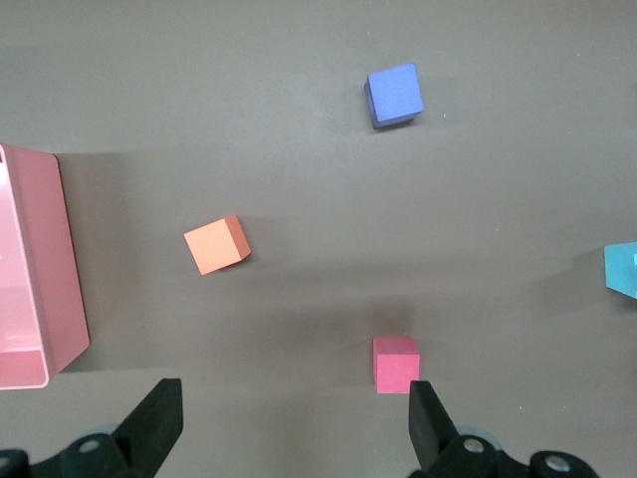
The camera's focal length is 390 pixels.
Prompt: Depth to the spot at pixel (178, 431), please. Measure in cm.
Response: It's 15.0 cm away.

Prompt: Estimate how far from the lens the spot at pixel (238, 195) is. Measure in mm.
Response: Estimated at 561 mm.

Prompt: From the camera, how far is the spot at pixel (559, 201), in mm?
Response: Looks like 546 mm.

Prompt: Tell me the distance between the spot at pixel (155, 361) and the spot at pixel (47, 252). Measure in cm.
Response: My estimate is 22.6 cm.

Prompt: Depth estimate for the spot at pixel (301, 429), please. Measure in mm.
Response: The depth is 622 mm.

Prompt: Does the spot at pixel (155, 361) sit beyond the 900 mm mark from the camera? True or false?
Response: false

